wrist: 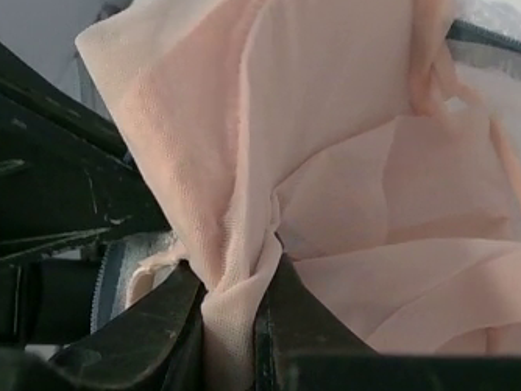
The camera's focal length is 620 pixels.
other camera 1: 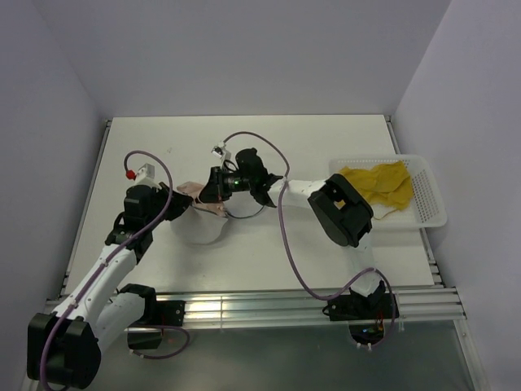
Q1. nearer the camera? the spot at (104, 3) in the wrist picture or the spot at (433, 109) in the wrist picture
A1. the spot at (433, 109) in the wrist picture

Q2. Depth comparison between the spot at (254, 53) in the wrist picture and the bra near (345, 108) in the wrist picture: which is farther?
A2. the bra near (345, 108) in the wrist picture

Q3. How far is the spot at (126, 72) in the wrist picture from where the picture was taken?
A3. ~0.116 m

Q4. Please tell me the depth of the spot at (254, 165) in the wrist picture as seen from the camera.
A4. ~0.114 m

